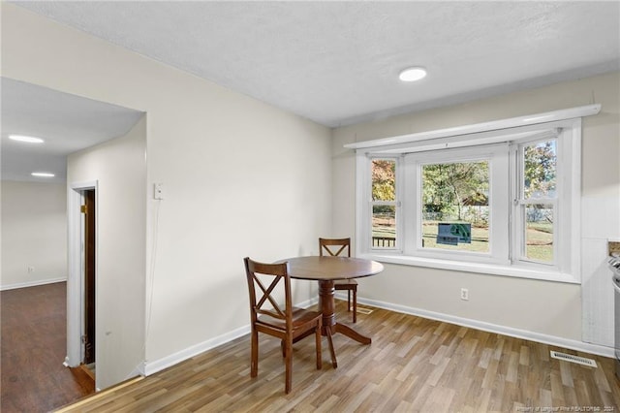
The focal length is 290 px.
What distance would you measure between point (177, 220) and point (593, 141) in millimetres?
3711

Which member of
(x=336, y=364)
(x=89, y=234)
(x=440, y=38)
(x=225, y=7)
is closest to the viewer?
(x=225, y=7)

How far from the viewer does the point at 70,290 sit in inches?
140

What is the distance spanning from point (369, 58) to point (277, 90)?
1032mm

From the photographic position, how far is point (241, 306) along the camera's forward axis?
301cm

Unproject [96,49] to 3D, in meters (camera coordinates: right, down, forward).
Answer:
(-1.47, -1.07, 2.00)

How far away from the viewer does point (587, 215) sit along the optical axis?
2.60m

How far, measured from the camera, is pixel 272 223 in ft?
11.2

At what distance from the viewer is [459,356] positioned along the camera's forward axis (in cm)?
256

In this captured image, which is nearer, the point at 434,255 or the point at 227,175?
the point at 227,175

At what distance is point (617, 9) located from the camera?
1727 mm

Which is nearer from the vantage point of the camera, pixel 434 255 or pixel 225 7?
pixel 225 7

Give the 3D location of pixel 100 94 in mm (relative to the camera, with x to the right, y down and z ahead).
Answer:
(-1465, -781, 2033)

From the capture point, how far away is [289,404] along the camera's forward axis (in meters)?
1.92

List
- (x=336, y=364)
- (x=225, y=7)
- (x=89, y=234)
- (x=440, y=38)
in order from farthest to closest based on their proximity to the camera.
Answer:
(x=89, y=234) → (x=336, y=364) → (x=440, y=38) → (x=225, y=7)

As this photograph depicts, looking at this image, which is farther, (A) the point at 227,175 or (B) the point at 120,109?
(A) the point at 227,175

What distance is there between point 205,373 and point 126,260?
1.20 meters

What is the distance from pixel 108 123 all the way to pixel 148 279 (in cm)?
138

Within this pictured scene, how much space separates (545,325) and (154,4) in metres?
4.06

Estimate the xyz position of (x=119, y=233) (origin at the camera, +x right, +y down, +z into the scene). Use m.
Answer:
(-1.75, 0.25, 2.68)

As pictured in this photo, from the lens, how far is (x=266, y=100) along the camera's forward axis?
10.6 ft

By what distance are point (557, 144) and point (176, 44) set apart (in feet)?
11.5

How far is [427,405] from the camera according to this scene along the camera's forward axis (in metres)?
1.92
